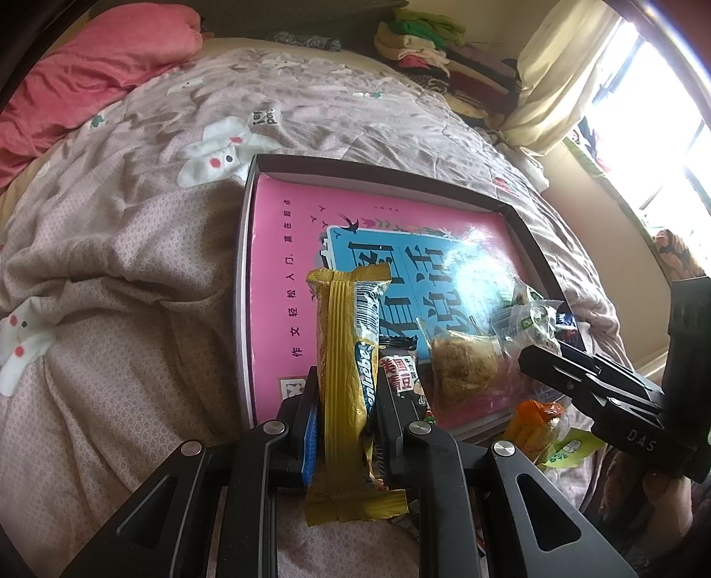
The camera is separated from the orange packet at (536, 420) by 4.4 in.
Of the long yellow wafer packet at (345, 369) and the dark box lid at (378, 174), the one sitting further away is the dark box lid.
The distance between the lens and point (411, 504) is 4.9 in.
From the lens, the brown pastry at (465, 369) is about 5.8 in away.
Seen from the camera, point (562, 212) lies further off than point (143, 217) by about 45.5 in.
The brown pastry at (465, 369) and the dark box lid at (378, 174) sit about 7.4 in from each other.
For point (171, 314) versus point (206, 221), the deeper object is point (206, 221).
